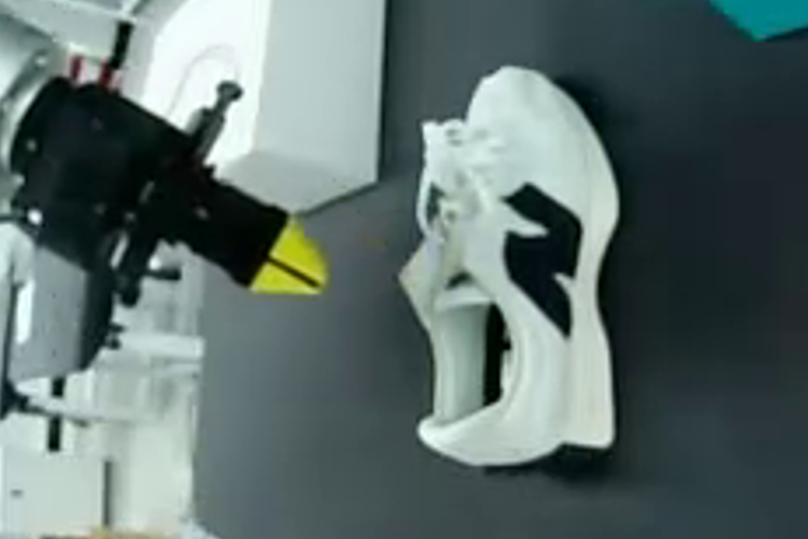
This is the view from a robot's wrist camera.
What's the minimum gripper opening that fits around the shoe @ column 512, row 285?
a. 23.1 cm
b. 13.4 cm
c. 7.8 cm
b. 13.4 cm
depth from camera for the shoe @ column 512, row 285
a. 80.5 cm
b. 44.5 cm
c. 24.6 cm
b. 44.5 cm
